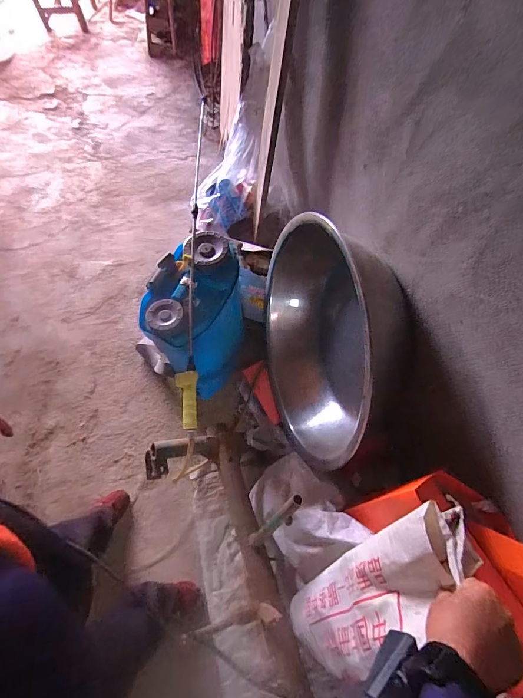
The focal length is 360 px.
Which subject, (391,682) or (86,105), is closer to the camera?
(391,682)

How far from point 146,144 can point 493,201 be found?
1835 mm

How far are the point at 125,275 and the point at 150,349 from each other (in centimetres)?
39.1

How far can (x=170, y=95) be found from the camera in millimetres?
2094

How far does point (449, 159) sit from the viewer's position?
0.62 metres

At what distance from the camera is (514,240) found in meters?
0.51

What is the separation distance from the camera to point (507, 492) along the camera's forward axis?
59.9 cm

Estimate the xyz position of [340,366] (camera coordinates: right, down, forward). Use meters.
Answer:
(0.228, 0.050, 1.044)

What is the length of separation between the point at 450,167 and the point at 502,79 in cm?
14.3

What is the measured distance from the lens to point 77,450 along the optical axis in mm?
1187

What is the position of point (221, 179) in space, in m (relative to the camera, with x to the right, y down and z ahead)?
(-0.162, -0.681, 1.456)

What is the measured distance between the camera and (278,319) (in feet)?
3.70

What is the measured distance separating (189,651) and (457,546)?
78.9 cm

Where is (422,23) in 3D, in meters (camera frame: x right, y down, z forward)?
(0.275, -0.555, 0.619)

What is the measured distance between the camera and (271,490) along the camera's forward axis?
94.1 centimetres

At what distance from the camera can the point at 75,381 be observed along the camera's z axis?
1294mm

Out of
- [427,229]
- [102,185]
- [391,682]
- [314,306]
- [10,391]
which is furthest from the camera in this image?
[102,185]

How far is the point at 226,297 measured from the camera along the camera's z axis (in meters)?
0.95

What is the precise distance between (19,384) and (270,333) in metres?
0.90

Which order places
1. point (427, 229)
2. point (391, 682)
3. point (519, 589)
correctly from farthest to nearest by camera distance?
point (427, 229), point (519, 589), point (391, 682)

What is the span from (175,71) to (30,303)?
1797 millimetres

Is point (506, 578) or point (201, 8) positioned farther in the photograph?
point (201, 8)

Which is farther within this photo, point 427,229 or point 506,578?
point 427,229
